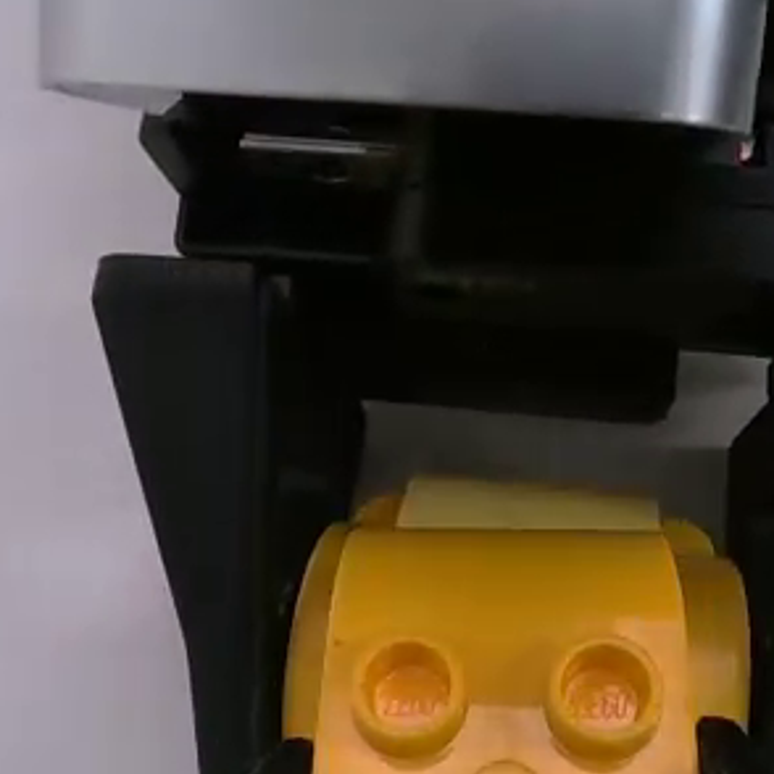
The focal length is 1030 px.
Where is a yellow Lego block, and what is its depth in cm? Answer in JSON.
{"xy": [490, 693], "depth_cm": 8.9}
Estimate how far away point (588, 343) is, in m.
0.158
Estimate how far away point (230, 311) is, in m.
0.113
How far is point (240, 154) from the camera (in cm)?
11.9
